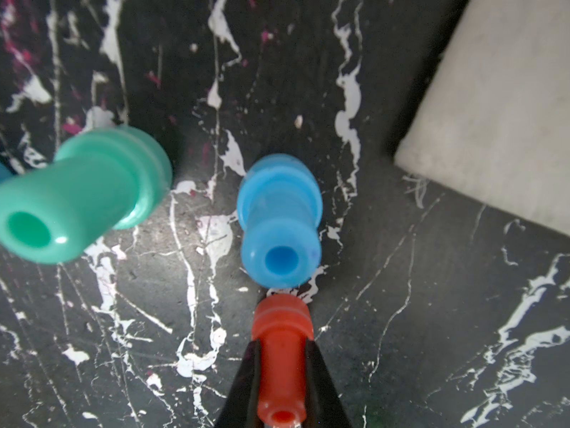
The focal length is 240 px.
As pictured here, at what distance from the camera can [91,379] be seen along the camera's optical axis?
0.13 m

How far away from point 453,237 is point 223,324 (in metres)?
0.11

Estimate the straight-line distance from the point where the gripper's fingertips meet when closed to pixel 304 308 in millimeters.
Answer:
17

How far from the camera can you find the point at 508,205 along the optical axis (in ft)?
0.27

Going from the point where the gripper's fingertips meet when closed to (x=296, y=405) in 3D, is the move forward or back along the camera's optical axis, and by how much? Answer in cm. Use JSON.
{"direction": "back", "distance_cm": 2.3}

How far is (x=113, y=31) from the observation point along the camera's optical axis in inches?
2.60

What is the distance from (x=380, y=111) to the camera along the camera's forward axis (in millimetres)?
75

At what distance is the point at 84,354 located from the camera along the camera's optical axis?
0.388 ft

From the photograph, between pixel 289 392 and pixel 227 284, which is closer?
pixel 289 392

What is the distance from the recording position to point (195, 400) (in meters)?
0.14

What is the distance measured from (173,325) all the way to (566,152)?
162 mm

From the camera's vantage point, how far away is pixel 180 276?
10.0cm

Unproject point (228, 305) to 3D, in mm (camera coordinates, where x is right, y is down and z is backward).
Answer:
(-26, 38, -107)

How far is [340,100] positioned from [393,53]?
1.8 cm

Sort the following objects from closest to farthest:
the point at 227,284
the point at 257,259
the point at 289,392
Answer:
the point at 257,259 → the point at 289,392 → the point at 227,284

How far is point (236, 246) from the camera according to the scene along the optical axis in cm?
9.5

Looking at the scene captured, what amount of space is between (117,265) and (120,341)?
4.3cm

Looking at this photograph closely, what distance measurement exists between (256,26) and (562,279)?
157mm

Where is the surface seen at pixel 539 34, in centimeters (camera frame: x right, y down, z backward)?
(6.8, -4.4, -6.3)

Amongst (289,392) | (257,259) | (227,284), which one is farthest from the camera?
(227,284)

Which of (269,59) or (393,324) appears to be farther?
(393,324)

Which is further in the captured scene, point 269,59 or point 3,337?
point 3,337

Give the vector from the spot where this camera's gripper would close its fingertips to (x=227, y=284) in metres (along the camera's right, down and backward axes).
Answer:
(-0.026, -0.024, -0.008)

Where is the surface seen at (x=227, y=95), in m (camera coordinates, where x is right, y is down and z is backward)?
(-0.017, -0.033, -0.073)

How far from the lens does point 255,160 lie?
81mm

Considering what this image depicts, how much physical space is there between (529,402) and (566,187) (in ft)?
0.48

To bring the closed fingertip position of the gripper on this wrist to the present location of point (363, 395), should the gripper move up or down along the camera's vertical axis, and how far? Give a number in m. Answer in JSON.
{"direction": "down", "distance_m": 0.047}
